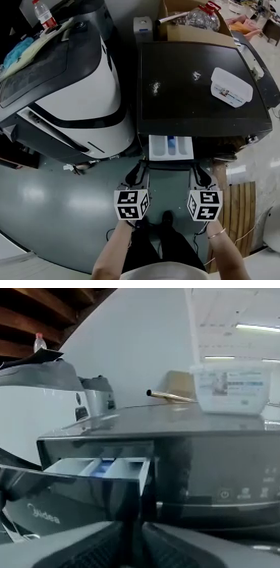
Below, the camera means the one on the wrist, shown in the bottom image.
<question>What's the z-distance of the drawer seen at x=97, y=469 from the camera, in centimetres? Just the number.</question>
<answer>18.3</answer>
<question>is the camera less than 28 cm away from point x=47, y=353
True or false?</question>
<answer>false</answer>
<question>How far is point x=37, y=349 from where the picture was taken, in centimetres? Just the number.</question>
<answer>65.0</answer>
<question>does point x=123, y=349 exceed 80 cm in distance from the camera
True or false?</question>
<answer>true</answer>
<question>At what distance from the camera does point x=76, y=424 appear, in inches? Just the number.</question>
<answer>12.7</answer>
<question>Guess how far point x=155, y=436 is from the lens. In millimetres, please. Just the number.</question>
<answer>177</answer>
